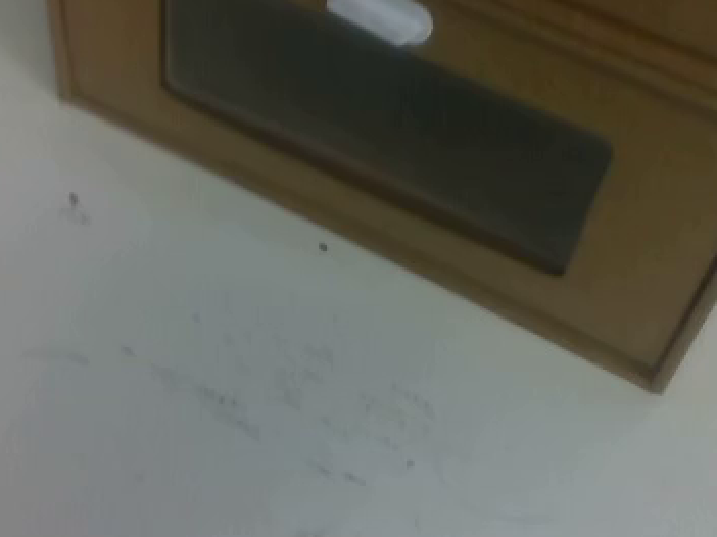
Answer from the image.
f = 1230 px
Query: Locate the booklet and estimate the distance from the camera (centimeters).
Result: I can't spot any booklet.
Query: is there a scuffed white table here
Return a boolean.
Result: True
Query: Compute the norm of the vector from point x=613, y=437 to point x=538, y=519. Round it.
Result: Around 5 cm
